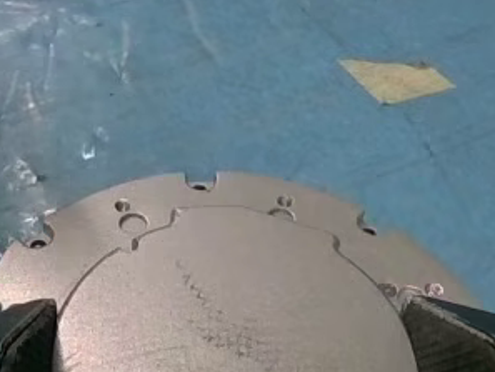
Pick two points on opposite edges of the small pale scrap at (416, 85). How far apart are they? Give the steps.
Physical span ≈ 2.8 cm
Opposite edges: (357, 81), (450, 88)
Span in pixels = √((450 − 357)² + (88 − 81)²) = 93 px
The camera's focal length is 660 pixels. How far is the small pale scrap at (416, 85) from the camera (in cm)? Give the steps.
Depth = focal length × physical span / span in pixels = 660 × 2.8 / 93 = 19.9 cm
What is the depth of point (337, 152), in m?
0.189
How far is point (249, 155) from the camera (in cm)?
19.3
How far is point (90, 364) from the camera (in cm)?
9.4
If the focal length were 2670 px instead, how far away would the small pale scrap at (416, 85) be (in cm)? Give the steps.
Depth = focal length × physical span / span in pixels = 2670 × 2.8 / 93 = 80.4 cm
